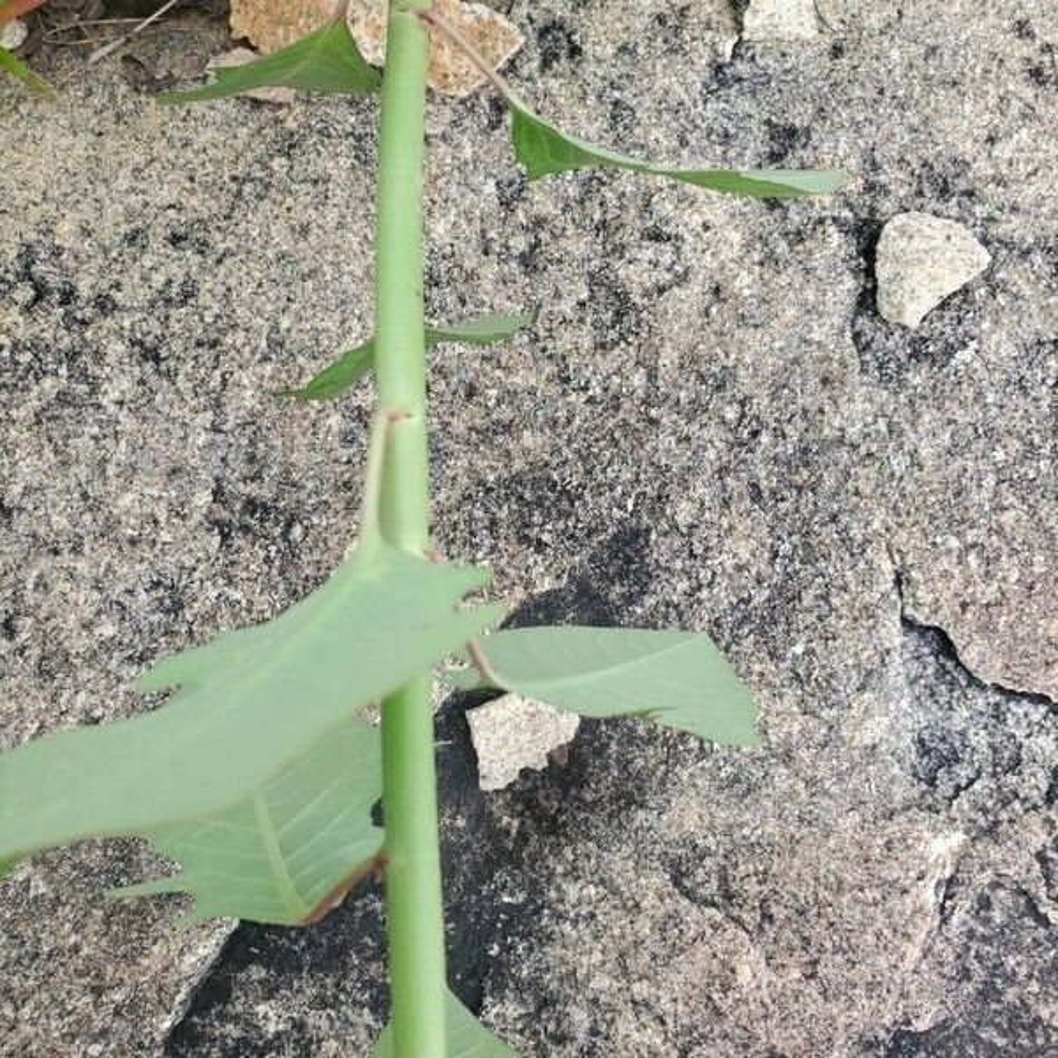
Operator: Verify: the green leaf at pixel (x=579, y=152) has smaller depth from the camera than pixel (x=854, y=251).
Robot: yes
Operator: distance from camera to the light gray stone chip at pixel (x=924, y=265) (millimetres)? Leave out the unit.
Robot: 455
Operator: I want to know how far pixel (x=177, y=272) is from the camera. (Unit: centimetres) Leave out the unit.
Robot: 45.0
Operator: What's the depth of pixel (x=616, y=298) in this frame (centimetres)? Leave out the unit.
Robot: 45.7
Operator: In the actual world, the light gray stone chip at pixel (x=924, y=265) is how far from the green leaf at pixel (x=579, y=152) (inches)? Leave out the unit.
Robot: 4.2
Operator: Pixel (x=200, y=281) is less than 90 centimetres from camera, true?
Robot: yes
